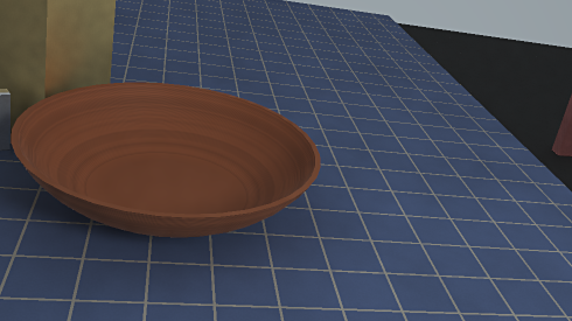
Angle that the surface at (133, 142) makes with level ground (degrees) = 30
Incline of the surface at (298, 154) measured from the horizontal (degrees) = 55
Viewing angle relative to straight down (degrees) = 64
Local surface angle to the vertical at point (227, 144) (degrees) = 54
